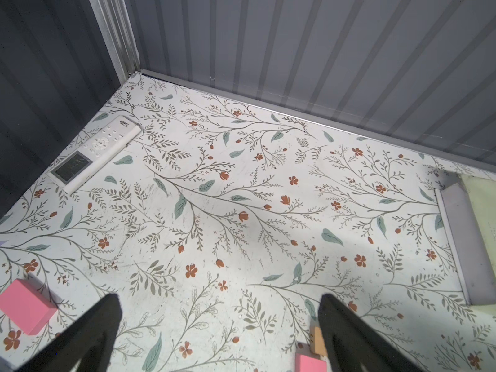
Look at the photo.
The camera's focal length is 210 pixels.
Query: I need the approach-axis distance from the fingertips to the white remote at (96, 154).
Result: That'd be 0.265 m.
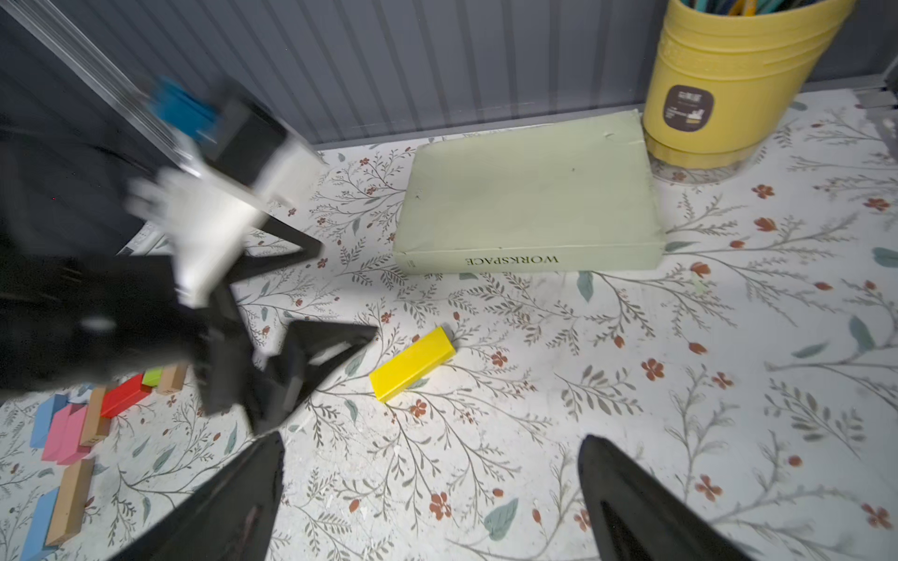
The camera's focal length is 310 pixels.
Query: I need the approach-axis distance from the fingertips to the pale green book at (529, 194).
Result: That'd be 0.285 m.
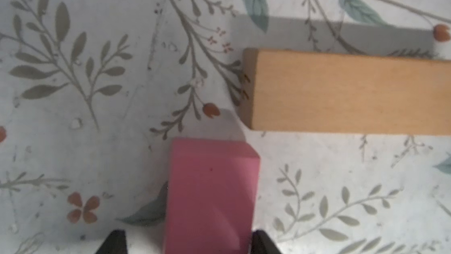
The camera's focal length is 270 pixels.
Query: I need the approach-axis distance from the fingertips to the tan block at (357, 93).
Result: That'd be 0.015 m.
